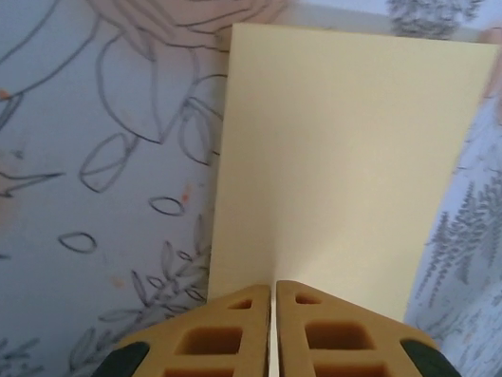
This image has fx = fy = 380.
How far is the yellow paper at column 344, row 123 in front of your fingers, counting only the direction they point? In centimeters, please.
Answer: 1.4 centimeters
From the wrist camera view, is the yellow paper on the gripper's left side?
A: No
B: Yes
Answer: A
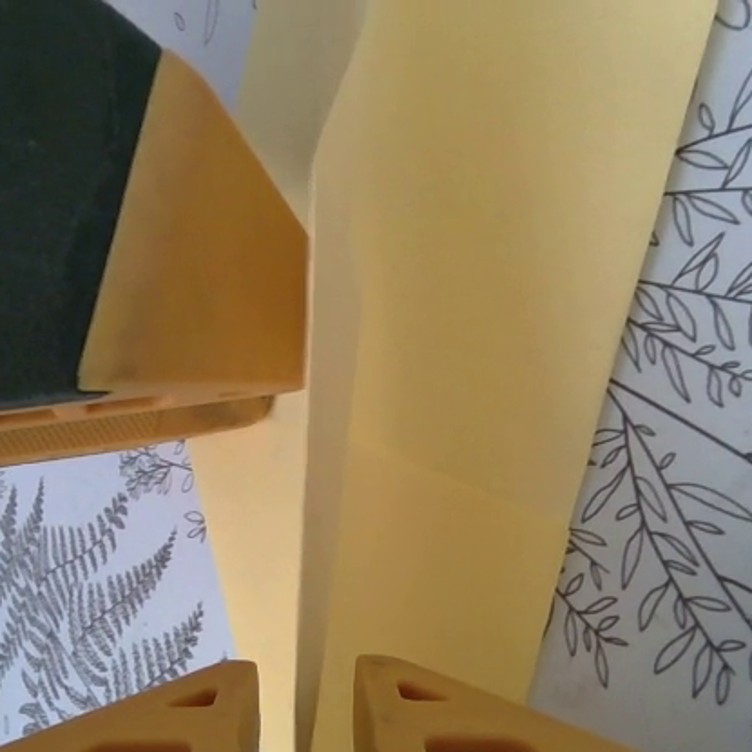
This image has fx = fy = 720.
How far is the yellow paper sheet at column 495, row 153 in front of your fingers, counting only the direction they point?
A: 2.1 centimeters
B: 1.0 centimeters
C: 4.4 centimeters
Answer: C
From the wrist camera view, is the yellow paper sheet at column 495, row 153 on the gripper's left side?
A: No
B: Yes
Answer: A
